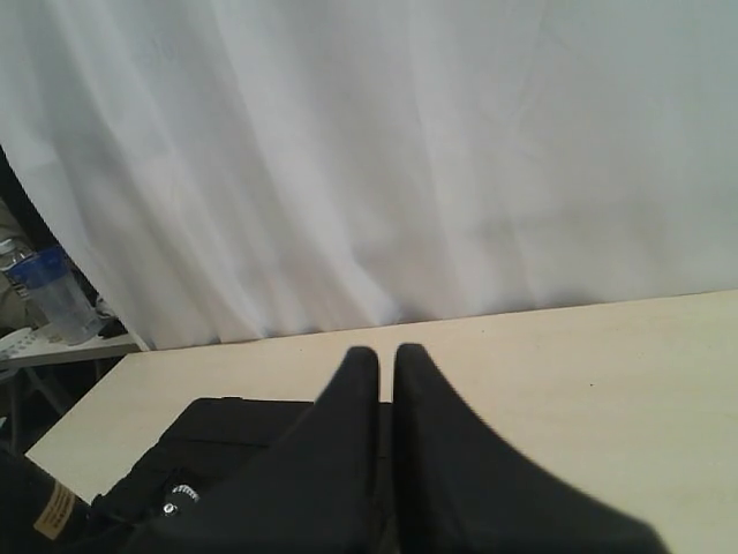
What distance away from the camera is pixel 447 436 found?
0.080 meters

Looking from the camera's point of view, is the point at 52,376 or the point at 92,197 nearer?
the point at 92,197

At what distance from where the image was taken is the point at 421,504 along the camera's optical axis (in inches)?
2.75

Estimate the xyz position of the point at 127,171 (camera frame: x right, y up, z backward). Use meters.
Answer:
(-0.297, 0.102, -0.708)

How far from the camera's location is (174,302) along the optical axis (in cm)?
82.7

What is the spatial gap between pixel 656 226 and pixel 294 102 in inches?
15.56

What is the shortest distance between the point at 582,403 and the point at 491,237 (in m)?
0.202

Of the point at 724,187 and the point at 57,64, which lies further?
the point at 57,64

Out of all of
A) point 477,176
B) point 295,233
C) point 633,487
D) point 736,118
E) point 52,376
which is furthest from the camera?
point 52,376

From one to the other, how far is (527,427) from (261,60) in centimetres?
45.1

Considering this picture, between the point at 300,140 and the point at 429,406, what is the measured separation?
579 mm

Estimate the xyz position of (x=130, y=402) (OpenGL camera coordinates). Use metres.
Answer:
(-0.324, -0.203, -0.783)

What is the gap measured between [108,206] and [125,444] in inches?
12.03

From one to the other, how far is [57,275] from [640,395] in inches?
37.65

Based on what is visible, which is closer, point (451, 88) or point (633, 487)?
point (633, 487)

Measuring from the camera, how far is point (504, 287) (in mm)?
666

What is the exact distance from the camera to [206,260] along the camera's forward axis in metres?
0.757

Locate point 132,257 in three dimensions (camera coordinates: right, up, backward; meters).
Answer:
(-0.332, -0.006, -0.804)

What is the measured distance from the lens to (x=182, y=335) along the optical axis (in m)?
0.863

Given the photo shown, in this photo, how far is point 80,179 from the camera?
0.755 metres

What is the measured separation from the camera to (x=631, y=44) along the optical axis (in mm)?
496

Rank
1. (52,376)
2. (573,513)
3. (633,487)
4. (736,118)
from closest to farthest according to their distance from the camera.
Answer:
(573,513), (633,487), (736,118), (52,376)

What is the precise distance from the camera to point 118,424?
2.432ft
